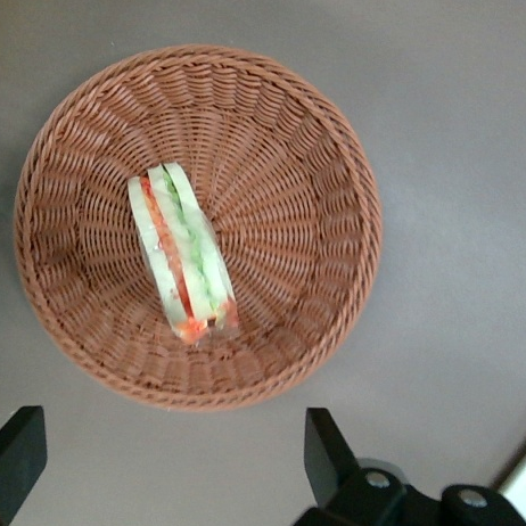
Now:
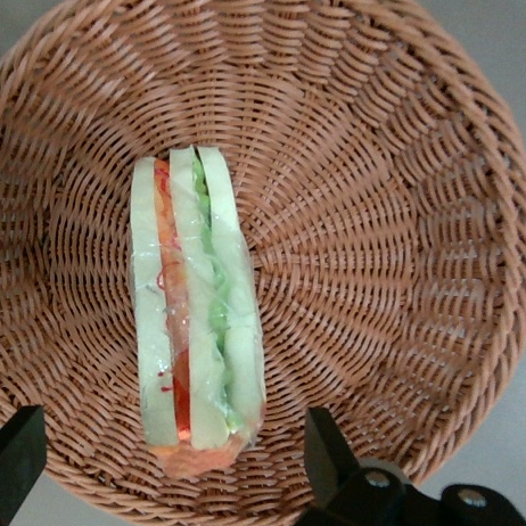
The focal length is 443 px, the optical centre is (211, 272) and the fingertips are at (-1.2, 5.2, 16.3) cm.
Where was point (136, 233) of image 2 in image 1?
[139, 223]
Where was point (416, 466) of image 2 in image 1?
[337, 327]
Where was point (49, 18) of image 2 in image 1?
[60, 108]
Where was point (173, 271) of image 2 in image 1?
[166, 239]
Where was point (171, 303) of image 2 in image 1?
[168, 255]
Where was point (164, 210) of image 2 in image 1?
[152, 206]
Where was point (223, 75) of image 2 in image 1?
[170, 116]
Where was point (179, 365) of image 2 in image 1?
[180, 284]
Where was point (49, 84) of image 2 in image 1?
[65, 146]
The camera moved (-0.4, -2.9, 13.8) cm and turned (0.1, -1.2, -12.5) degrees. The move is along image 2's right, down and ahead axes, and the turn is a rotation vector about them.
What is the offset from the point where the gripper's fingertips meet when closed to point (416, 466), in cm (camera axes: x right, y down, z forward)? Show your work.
In image 1: (337, 327)
Lens distortion: small
Without the rotation = (337, 327) rotated by (-0.1, 1.2, 12.5) degrees = (332, 355)
Shift in y = 355 - 466 = -111 px
Pixels from centre = 355 - 272 = 83 px
Depth = (focal length * move down - pixels from centre * move ahead) / shift = (443 * (-2.9) - 83 * 13.8) / (-111) = (-1284.7 - 1145.4) / (-111) = -2430.1 / (-111) = 21.9 cm
Right of the camera = (x - centre x) * depth / focal length = (416 - 211) * 21.9 / 443 = 10.1 cm
Down from the camera = (y - centre y) * depth / focal length = (466 - 272) * 21.9 / 443 = 9.6 cm
Offset = (right, down, depth) - fingertips = (10.1, 9.6, 21.9) - (-1.2, 5.2, 16.3) = (11.3, 4.4, 5.6) cm
Between the fingers? no
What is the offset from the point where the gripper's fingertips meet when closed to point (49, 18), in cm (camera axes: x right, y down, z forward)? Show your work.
In image 1: (60, 108)
Lens distortion: small
Without the rotation = (60, 108) rotated by (-0.1, 1.2, 12.5) degrees = (109, 82)
Shift in y = 82 - 18 = 64 px
Pixels from centre = 82 - 272 = -190 px
Depth = (focal length * move down - pixels from centre * move ahead) / shift = (443 * (-2.9) - (-190) * 13.8) / 64 = (-1284.7 - (-2622)) / 64 = 1337.3 / 64 = 20.9 cm
Right of the camera = (x - centre x) * depth / focal length = (49 - 211) * 20.9 / 443 = -7.6 cm
Down from the camera = (y - centre y) * depth / focal length = (18 - 272) * 20.9 / 443 = -12.0 cm
Offset = (right, down, depth) - fingertips = (-7.6, -12.0, 20.9) - (-1.2, 5.2, 16.3) = (-6.4, -17.2, 4.6) cm
Between the fingers? no
